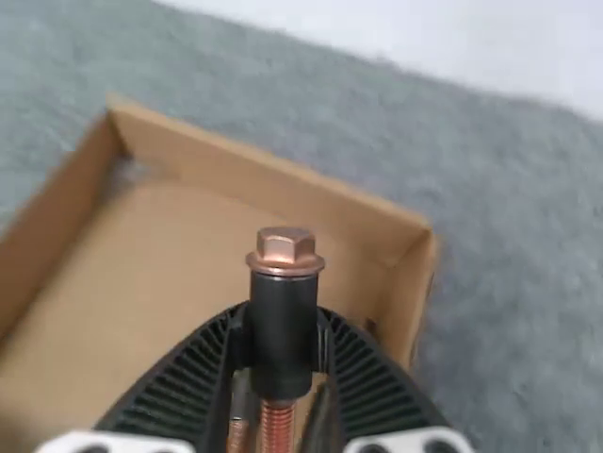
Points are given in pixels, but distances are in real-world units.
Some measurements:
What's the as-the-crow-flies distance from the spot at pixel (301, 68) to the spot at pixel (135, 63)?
Somewhere around 127 mm.
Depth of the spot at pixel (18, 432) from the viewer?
213 mm from the camera.
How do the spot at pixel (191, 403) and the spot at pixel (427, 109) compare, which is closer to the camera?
The spot at pixel (191, 403).
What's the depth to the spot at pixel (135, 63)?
About 319 mm.
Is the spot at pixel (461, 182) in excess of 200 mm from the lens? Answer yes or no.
yes
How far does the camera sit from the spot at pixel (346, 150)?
316 mm.
